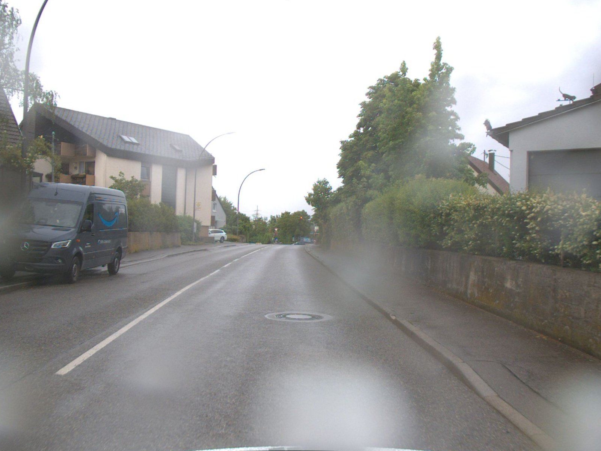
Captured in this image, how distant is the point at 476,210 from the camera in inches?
454

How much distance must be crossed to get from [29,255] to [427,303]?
9.96 metres

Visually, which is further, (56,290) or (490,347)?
(56,290)

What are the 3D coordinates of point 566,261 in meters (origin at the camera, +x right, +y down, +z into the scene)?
(3.58, 0.46, 8.26)

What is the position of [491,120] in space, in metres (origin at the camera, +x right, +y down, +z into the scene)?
(4.27, -2.25, 13.68)

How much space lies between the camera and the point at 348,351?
298 inches

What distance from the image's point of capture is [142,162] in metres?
56.1

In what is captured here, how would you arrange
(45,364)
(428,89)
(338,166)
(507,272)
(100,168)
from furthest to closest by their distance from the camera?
(100,168), (338,166), (428,89), (507,272), (45,364)

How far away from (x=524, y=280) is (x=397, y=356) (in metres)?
3.09

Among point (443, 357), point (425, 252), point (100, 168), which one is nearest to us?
point (443, 357)

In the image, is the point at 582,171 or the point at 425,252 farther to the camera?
the point at 425,252

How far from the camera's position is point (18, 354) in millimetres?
7043

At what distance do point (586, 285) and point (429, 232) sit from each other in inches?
283

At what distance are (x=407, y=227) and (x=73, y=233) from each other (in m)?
8.91

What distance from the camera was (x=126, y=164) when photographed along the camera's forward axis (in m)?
54.5

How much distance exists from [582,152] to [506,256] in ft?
12.8

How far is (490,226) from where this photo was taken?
11.3 meters

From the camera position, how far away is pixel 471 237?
11.9 metres

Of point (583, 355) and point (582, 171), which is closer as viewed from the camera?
point (583, 355)

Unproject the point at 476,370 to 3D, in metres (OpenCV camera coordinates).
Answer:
(1.78, 1.40, 6.23)

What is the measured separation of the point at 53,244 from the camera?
15.3 metres

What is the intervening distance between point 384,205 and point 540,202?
37.9 ft

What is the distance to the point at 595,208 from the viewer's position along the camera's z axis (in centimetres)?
746
